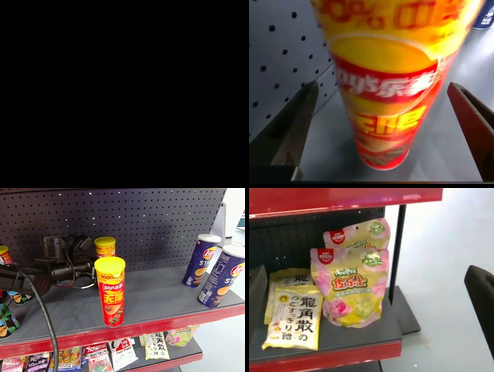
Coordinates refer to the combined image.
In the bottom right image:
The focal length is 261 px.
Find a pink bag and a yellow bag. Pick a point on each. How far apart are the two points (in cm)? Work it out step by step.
Pink bag: pixel (349, 287), depth: about 59.5 cm
Yellow bag: pixel (292, 319), depth: about 65.2 cm
Offset across the image: about 16.2 cm
Depth offset = 65.2 - 59.5 = 5.7 cm
Total distance = sqrt(offset across the image^2 + depth offset^2) = sqrt(16.2^2 + 5.7^2) = 17.2 cm
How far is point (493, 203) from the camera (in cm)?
191.0
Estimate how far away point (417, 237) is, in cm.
167.1
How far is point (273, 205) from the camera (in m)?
0.31
